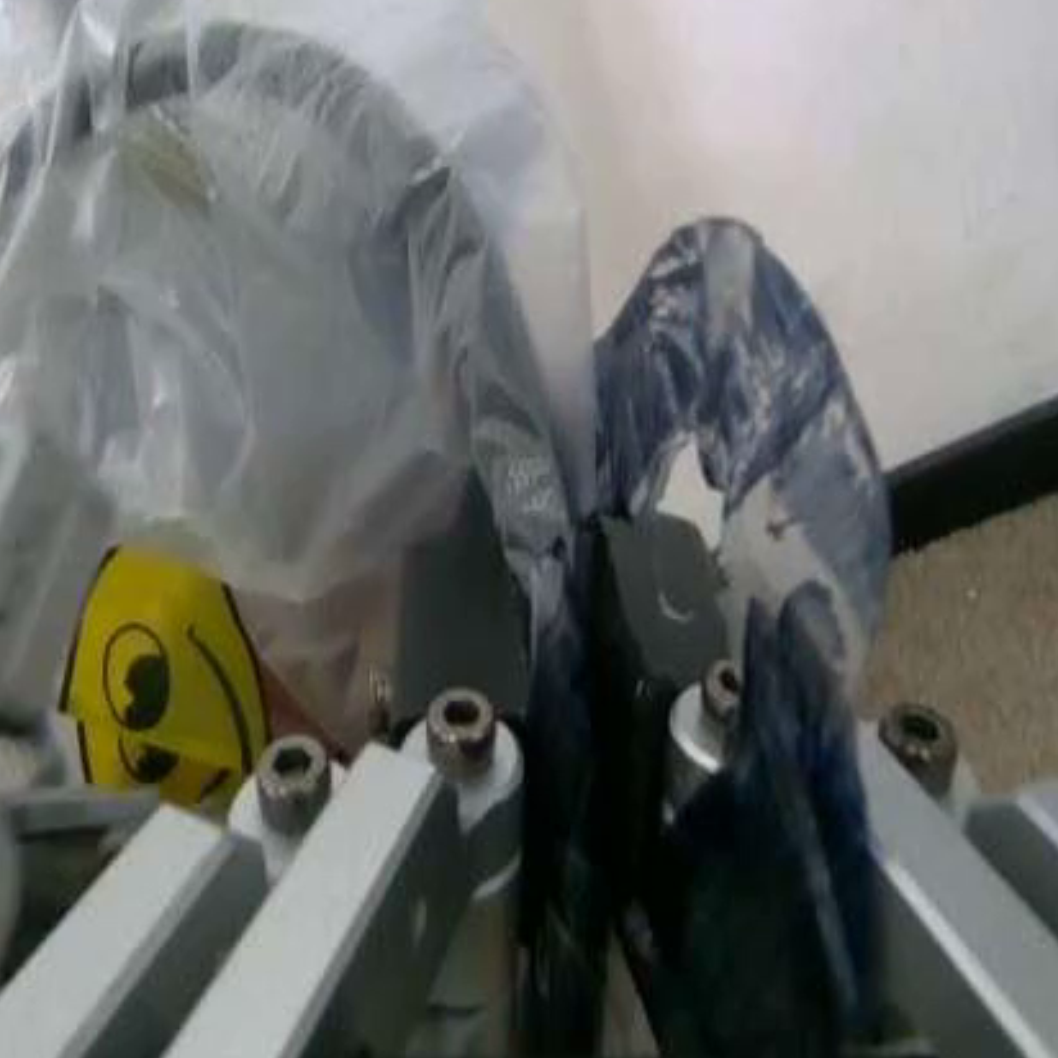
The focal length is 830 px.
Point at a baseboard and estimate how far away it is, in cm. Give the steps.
Position in the image: (1049, 445)
Edge pixels: (1000, 425), (1037, 499)
Apparent span = √((1037 − 1000)² + (499 − 425)²) = 83 px
Actual span ≈ 5.0 cm
Distance from the camera = focal length × actual span / apparent span = 830 × 5.0 / 83 = 50.0 cm
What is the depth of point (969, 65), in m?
0.45
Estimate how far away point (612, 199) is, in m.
0.46
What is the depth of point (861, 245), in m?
0.48
